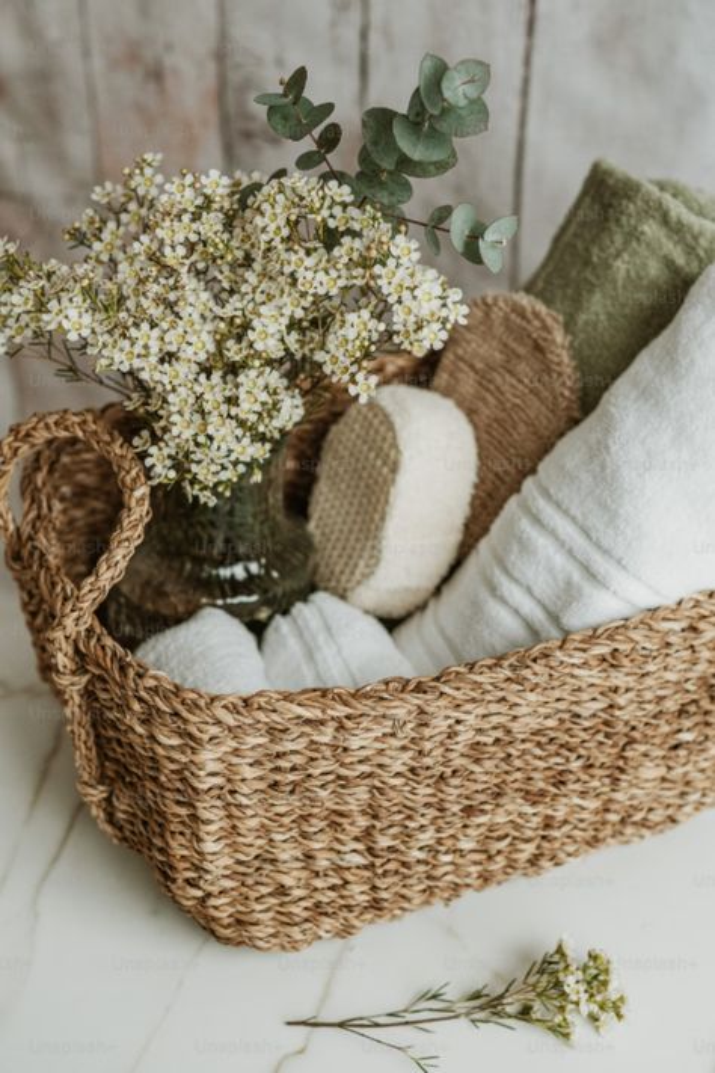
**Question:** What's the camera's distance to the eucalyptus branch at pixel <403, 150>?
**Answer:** About 36.0 inches from the camera.

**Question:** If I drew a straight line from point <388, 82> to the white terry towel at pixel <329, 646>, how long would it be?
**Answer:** Just about 17.5 inches.

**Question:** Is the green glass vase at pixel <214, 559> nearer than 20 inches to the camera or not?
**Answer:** no

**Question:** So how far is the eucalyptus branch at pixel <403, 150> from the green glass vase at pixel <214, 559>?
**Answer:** That's roughly 11.3 inches.

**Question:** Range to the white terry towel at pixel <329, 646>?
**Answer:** Looks like 41.2 inches.

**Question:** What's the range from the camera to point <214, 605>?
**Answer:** It's about 42.4 inches away.

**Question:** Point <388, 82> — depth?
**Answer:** Approximately 49.7 inches.

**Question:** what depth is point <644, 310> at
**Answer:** Somewhere near 43.5 inches.

